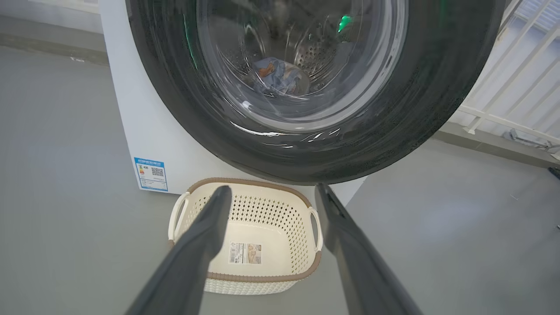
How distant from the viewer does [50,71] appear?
796mm

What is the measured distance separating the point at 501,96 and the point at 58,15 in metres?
2.46

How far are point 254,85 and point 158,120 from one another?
20.3 cm

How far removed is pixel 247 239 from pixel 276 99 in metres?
0.35

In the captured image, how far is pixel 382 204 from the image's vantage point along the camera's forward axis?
74.8cm

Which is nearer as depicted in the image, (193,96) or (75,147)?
(193,96)

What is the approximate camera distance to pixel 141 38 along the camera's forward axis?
0.992ft

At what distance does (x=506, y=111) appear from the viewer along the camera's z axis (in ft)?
4.46

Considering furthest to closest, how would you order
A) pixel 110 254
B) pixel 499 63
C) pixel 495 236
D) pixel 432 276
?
pixel 499 63 → pixel 495 236 → pixel 432 276 → pixel 110 254

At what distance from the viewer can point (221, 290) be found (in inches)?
14.48

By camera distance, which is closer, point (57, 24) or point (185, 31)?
point (185, 31)

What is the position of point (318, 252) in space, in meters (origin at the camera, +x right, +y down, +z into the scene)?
(0.075, 0.190, 0.407)

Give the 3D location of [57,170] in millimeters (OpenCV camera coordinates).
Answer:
(-578, 44, 526)

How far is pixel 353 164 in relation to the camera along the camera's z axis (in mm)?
356

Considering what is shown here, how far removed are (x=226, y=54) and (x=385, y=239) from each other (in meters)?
0.65

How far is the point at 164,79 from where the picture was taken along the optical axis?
0.33 meters

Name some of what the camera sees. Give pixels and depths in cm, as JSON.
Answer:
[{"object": "clothes", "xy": [277, 78], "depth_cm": 45.9}]

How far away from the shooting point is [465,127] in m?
1.46
